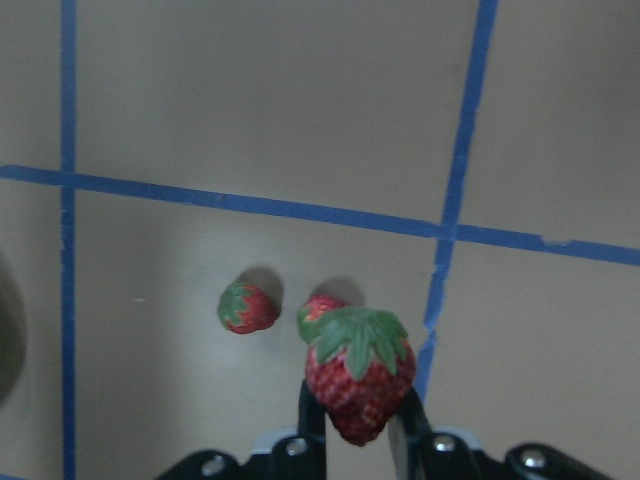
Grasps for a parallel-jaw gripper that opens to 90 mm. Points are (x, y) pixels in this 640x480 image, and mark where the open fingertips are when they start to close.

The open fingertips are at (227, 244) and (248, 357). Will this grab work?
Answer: Yes

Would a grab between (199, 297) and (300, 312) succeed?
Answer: Yes

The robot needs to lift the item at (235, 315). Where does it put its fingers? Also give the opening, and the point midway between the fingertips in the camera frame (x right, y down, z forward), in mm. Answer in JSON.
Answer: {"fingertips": [[214, 275], [288, 330]], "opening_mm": 58, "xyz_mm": [-44, 38, 290]}

